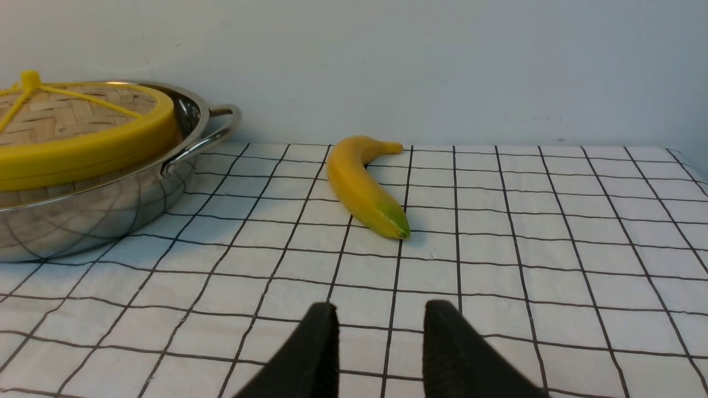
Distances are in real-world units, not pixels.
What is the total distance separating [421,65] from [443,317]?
482 mm

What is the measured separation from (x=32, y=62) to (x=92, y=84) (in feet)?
0.40

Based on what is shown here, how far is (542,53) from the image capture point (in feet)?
1.75

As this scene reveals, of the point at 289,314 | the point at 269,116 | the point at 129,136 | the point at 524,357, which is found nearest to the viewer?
the point at 524,357

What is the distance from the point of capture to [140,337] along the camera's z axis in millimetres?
346

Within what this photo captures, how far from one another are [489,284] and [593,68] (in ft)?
0.98

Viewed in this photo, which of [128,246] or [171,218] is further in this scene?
[171,218]

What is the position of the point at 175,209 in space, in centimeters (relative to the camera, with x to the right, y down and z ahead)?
(-18.2, 0.2, 48.5)

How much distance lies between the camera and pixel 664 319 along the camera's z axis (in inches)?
13.87

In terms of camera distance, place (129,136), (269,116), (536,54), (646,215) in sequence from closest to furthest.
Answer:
(129,136) → (646,215) → (536,54) → (269,116)

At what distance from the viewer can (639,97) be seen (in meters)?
0.56

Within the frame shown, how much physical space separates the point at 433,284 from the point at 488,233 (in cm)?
8.7

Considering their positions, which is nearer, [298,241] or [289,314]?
[289,314]

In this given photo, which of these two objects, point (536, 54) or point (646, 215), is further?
point (536, 54)

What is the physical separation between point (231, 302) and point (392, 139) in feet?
1.00

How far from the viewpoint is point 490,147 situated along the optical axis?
592mm

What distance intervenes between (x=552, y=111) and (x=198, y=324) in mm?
439

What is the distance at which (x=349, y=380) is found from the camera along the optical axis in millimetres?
312

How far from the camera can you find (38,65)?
1.903 ft

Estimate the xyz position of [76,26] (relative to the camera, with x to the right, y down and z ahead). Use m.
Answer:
(-0.315, -0.199, 0.552)

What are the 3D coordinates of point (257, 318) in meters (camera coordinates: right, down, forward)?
(-0.076, 0.079, 0.359)

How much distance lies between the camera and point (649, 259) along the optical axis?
0.41 metres

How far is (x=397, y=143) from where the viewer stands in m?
0.58
